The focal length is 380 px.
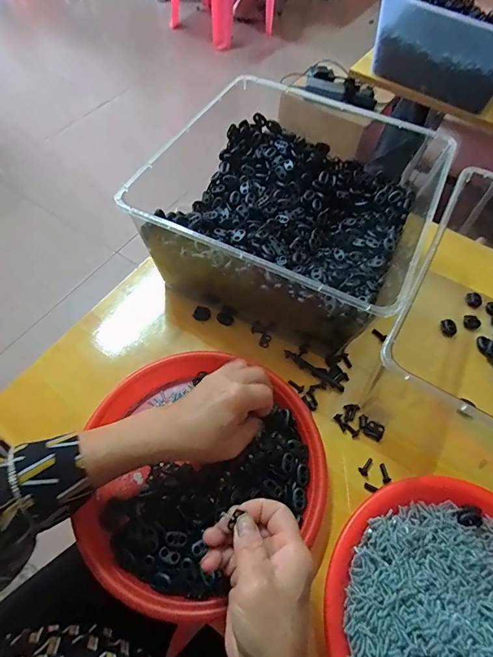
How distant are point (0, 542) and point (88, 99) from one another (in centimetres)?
184.1

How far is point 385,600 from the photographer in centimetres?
32.6

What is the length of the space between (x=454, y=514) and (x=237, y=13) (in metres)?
2.72

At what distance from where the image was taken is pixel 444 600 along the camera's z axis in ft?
1.08

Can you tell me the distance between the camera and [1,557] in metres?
0.29

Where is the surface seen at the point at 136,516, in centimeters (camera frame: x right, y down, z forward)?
(-10.3, 17.7, 35.9)

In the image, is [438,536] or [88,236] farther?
[88,236]

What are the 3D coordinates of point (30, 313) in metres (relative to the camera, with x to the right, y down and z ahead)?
(-0.825, -0.056, 1.460)

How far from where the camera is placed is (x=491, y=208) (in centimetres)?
111.3

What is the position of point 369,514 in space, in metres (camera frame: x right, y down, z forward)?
(0.114, 0.173, 0.354)

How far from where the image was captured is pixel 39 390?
442 mm

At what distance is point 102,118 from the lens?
168.1 centimetres

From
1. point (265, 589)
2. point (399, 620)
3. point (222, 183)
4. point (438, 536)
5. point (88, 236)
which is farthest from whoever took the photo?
point (88, 236)

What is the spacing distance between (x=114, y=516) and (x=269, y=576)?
0.562 ft

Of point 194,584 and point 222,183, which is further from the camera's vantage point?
point 222,183

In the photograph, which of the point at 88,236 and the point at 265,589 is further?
the point at 88,236

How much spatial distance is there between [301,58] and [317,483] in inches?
95.29

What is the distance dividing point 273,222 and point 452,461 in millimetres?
349

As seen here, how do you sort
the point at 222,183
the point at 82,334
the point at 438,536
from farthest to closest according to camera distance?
the point at 222,183
the point at 82,334
the point at 438,536

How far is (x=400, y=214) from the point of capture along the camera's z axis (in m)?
0.51

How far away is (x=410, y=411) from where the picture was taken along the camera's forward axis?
42.5 cm

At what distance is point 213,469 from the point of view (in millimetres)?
388

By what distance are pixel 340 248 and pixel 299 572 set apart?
1.240ft
